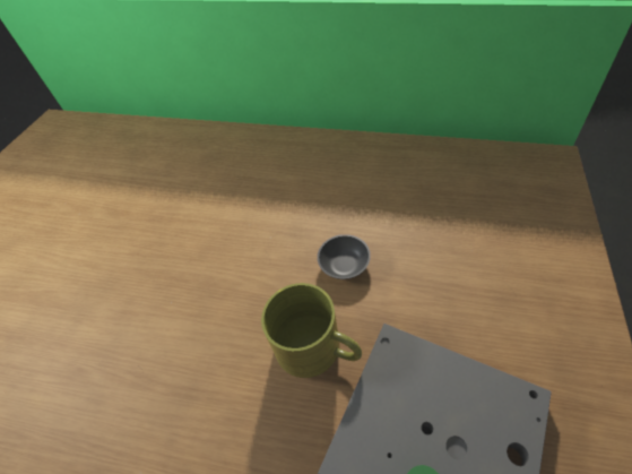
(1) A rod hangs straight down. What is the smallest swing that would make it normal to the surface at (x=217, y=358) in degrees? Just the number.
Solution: 0
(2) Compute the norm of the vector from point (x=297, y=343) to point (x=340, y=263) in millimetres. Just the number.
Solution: 137
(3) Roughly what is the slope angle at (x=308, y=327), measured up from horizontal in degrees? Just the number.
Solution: 0
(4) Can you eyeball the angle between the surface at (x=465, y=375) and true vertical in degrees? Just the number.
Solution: 90
